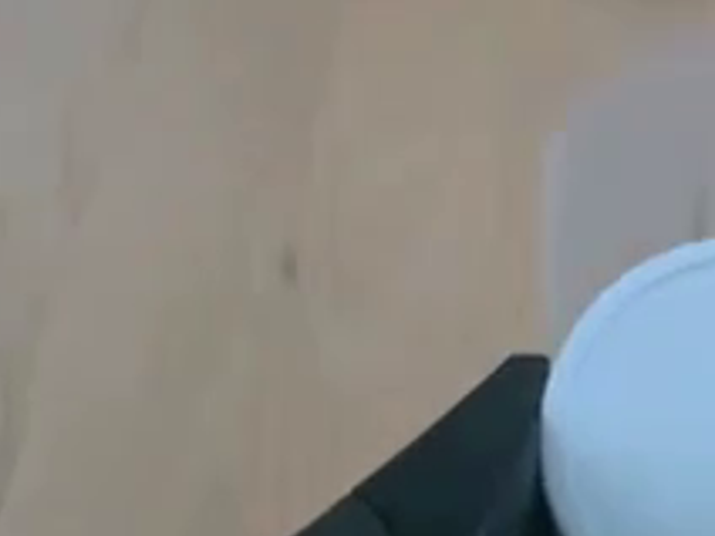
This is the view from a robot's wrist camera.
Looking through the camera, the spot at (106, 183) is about 272 millimetres away.
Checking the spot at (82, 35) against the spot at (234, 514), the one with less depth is the spot at (234, 514).
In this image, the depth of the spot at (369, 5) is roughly 279 millimetres.
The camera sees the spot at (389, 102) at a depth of 264 millimetres.
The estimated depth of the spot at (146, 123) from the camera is 277 millimetres.
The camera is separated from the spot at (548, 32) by 263 millimetres.
